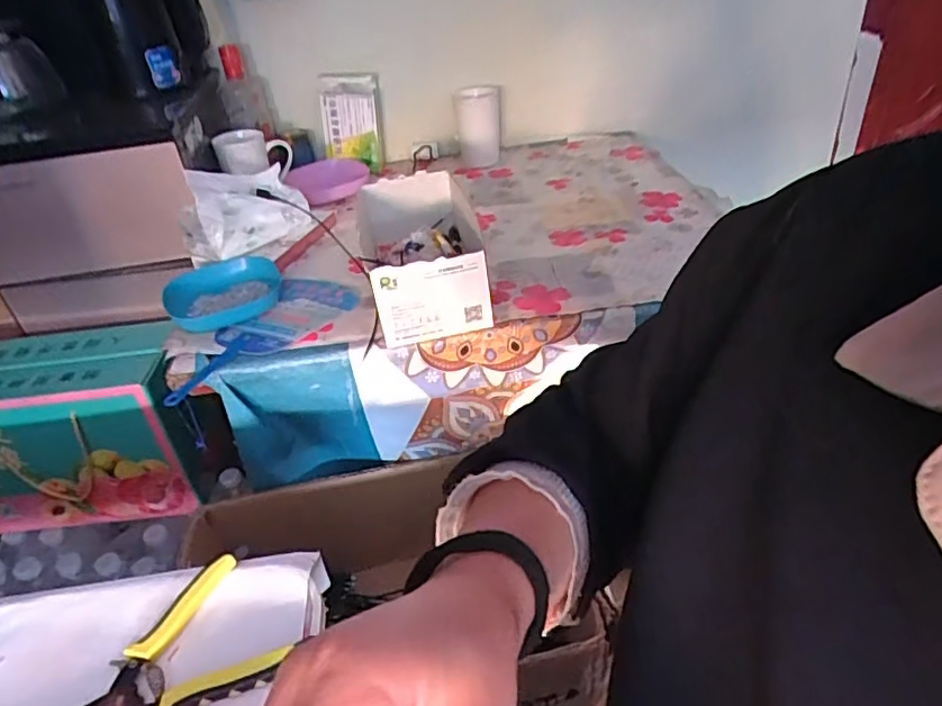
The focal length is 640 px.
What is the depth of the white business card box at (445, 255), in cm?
77.7
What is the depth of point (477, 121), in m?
1.07
